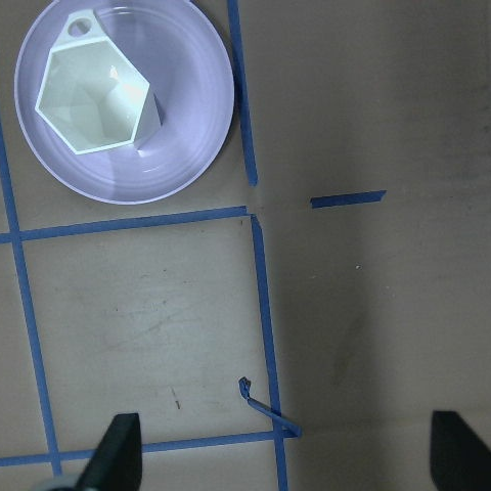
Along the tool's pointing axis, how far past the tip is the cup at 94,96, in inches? about 11in
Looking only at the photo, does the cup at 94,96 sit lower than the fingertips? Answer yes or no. no
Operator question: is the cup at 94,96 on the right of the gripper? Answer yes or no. no
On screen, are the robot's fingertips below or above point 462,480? above
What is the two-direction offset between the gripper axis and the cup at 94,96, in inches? 6in left, 7in up
